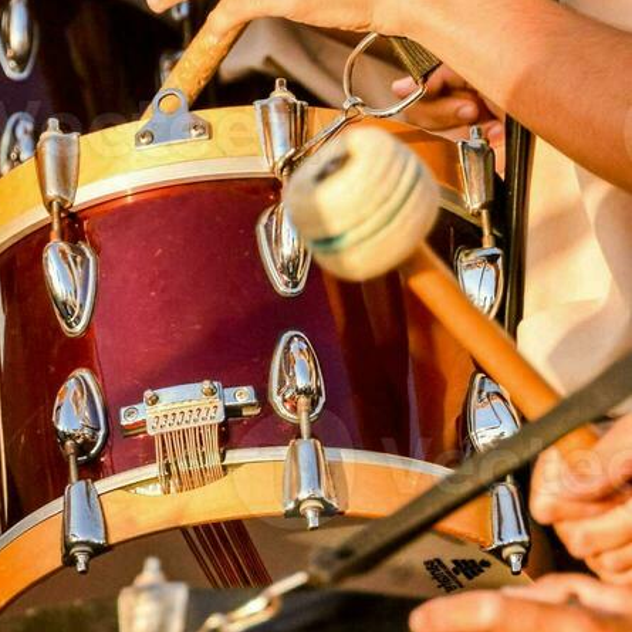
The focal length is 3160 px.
Exceeds 10 cm in width: the wooden drumstick near (389, 235)?
Options: Yes | No
-> No
Along whichever side is longest, how long is the drum lug near (274, 218)?
Options: 12 cm | 8 cm | 20 cm
-> 12 cm
If you measured from the camera, would the wooden drumstick near (389, 235) or the drum lug near (274, 218) be closer?
Options: the drum lug | the wooden drumstick
-> the wooden drumstick
What's the distance between the wooden drumstick near (389, 235) and the drum lug near (274, 218)?
Options: 37 cm | 53 cm
-> 37 cm
